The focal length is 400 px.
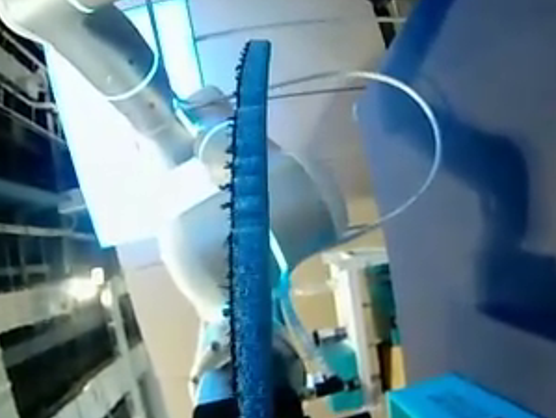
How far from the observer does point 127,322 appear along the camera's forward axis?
5.776 meters

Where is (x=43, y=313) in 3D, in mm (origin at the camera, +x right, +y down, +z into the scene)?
(-3085, 1263, 4376)

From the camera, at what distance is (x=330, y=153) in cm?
223.4

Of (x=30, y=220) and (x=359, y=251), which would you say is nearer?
(x=359, y=251)

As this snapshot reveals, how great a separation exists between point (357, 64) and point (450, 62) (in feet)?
5.987

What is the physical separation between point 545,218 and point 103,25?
541 mm

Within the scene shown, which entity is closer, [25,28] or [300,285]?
[25,28]

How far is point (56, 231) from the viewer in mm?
4997

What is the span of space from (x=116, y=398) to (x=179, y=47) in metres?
5.533

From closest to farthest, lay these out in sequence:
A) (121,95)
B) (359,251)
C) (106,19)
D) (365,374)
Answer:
(106,19)
(121,95)
(365,374)
(359,251)

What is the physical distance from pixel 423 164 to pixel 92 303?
581.5 centimetres

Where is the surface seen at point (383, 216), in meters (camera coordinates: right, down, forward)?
(0.266, 0.014, 0.968)

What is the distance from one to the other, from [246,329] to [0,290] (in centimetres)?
504.2

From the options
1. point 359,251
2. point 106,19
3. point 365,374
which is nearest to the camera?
point 106,19

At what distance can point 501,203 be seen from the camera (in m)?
0.466

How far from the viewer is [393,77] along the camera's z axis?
0.747 m

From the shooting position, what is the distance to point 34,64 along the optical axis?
5089 millimetres

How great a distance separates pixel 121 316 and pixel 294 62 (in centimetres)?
510.9

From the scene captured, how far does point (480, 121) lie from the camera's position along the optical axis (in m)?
0.483

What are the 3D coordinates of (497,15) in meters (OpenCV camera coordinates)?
(0.263, -0.247, 0.384)

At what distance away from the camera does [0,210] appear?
13.368 ft

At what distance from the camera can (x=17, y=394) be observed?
11.478 ft
